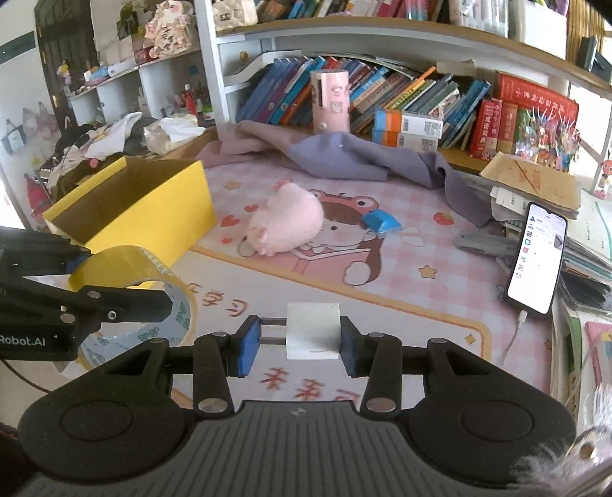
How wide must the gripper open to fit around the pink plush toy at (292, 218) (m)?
about 0.073 m
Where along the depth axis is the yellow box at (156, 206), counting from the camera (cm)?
about 34.6 cm
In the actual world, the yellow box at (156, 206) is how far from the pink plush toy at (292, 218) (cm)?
about 18.3 cm
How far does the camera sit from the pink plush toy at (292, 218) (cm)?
about 35.9 cm
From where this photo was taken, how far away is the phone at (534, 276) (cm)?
about 27.6 cm
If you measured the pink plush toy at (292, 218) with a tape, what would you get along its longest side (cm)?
about 10.5 cm
